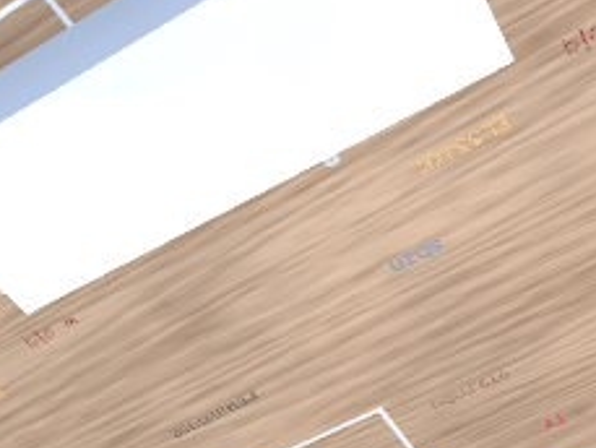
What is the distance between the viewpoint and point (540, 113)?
0.793ft

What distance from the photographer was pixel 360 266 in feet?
0.878

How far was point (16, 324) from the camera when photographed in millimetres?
266

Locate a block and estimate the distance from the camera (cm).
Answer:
(212, 79), 18.0 cm

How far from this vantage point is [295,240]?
0.848ft

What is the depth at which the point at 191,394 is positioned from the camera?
0.961 feet

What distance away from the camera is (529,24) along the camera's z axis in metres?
0.225

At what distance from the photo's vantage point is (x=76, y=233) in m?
0.199
